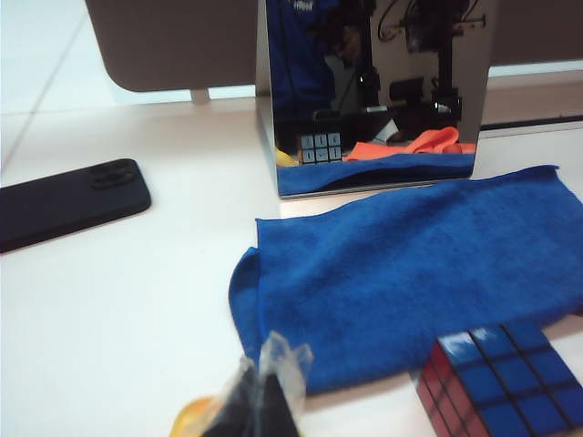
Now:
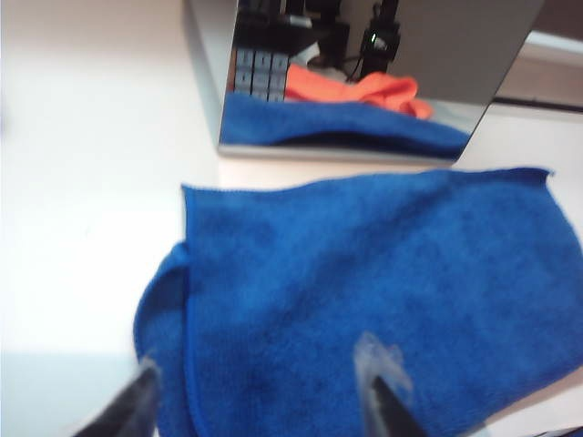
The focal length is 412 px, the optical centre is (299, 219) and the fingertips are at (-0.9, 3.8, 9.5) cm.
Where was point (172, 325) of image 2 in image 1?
[250, 295]
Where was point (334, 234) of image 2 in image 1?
[354, 231]
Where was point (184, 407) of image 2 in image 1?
[258, 336]
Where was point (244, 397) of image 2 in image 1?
[294, 328]
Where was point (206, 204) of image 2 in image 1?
[270, 226]
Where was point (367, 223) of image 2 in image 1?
[379, 222]
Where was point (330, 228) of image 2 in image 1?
[351, 228]
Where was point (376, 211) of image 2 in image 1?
[387, 214]
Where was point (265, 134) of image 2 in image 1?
[314, 183]
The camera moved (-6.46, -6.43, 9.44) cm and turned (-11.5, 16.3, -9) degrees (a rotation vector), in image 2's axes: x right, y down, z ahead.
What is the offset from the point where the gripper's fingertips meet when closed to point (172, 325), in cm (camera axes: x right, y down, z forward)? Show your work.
In image 1: (250, 295)
Lens distortion: small
With the camera's turn undone = (250, 295) rotated by (11.5, -16.3, 9) degrees = (120, 195)
Shift in y = 195 - 325 = -130 px
Pixels from centre = 195 - 219 = -24 px
Depth = (focal length * move down - pixels from centre * move ahead) / shift = (412 * (-6.43) - (-24) * 9.44) / (-130) = (-2649.16 - (-226.56)) / (-130) = -2422.6 / (-130) = 18.6 cm
Right of the camera = (x - centre x) * depth / focal length = (172 - 299) * 18.6 / 412 = -5.7 cm
Down from the camera = (y - centre y) * depth / focal length = (325 - 219) * 18.6 / 412 = 4.8 cm
From the fingertips = (right, down, depth) - fingertips = (-5.7, 4.8, 18.6) - (-0.9, 3.8, 9.5) = (-4.8, 1.0, 9.1) cm
Between the fingers? no
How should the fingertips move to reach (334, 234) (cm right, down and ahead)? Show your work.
In image 1: (354, 231)
Lens distortion: small
With the camera's turn undone = (354, 231) rotated by (11.5, -16.3, 9) degrees = (240, 147)
Shift in x = 240 - 334 = -94 px
Pixels from centre = 240 - 299 = -59 px
Depth = (focal length * move right - pixels from centre * move ahead) / shift = (412 * (-6.46) - (-59) * 9.44) / (-94) = (-2661.52 - (-556.96)) / (-94) = -2104.56 / (-94) = 22.4 cm
Right of the camera = (x - centre x) * depth / focal length = (334 - 299) * 22.4 / 412 = 1.9 cm
Down from the camera = (y - centre y) * depth / focal length = (234 - 219) * 22.4 / 412 = 0.8 cm
From the fingertips = (right, down, depth) - fingertips = (1.9, 0.8, 22.4) - (-0.9, 3.8, 9.5) = (2.8, -3.0, 12.9) cm
Between the fingers? no
